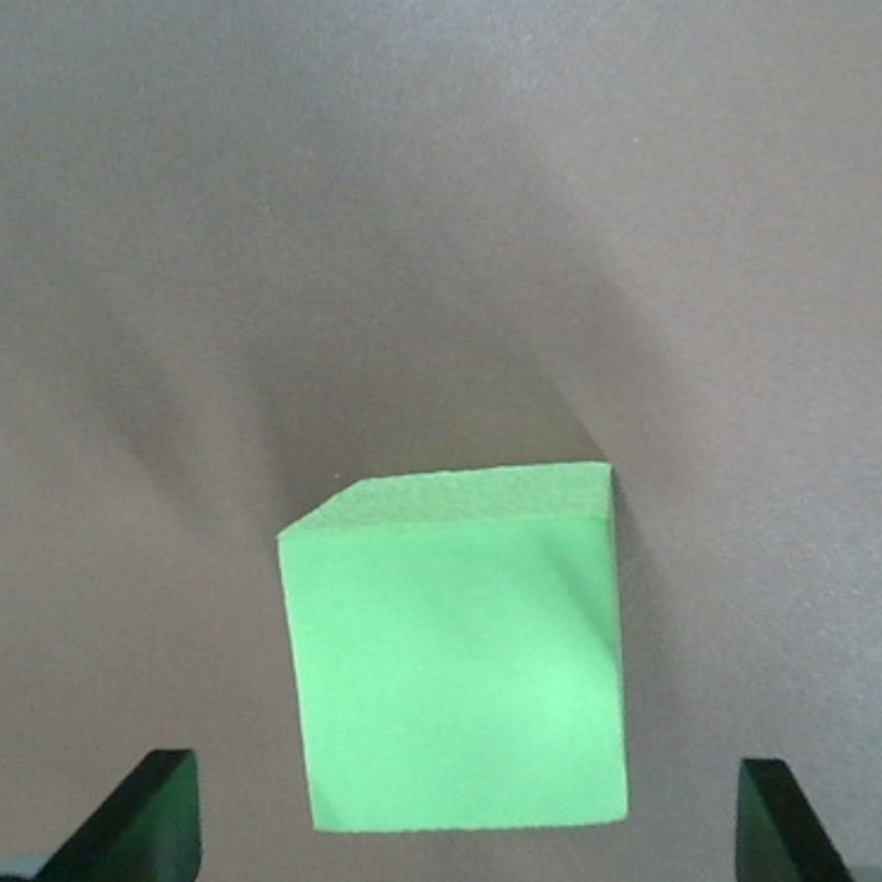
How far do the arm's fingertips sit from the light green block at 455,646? 1.1in
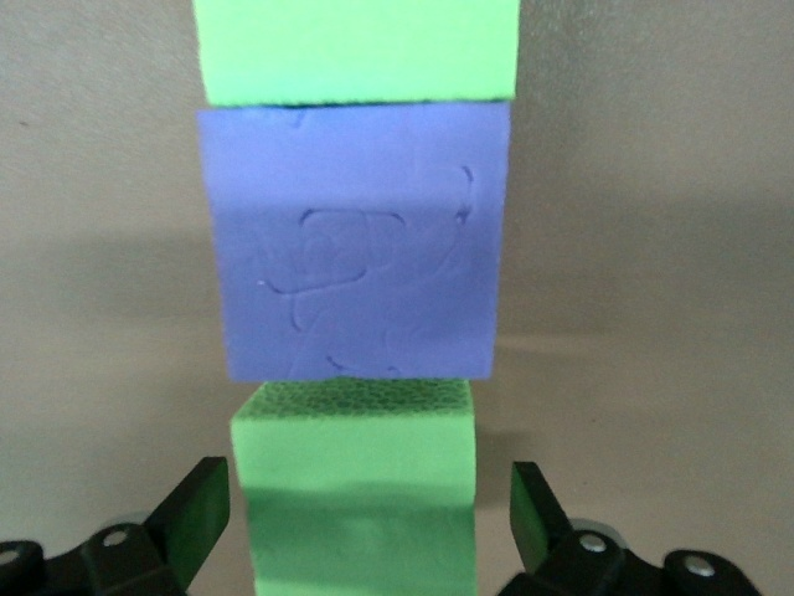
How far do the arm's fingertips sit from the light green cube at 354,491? 1.9in
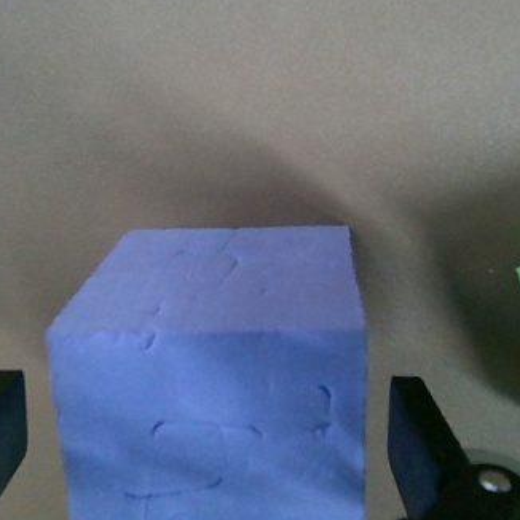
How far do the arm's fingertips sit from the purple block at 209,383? 2.0in
